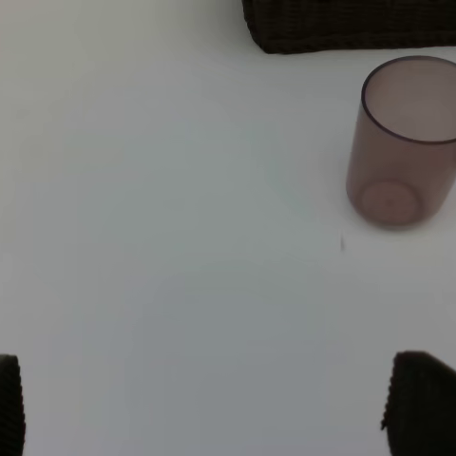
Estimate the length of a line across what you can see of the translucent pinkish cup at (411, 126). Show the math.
True span ≈ 10.7 cm
Opposite edges: (365, 217), (446, 61)
Apparent span = √((446 − 365)² + (217 − 61)²) = 176 px
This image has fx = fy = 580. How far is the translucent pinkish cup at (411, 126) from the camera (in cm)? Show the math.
Distance = focal length × true span ÷ apparent span = 580 × 10.7 ÷ 176 = 35.3 cm
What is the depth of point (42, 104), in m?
0.479
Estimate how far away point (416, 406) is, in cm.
10.4
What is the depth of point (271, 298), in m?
0.372
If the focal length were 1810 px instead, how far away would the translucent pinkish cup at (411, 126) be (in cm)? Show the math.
Distance = focal length × true span ÷ apparent span = 1810 × 10.7 ÷ 176 = 110.0 cm
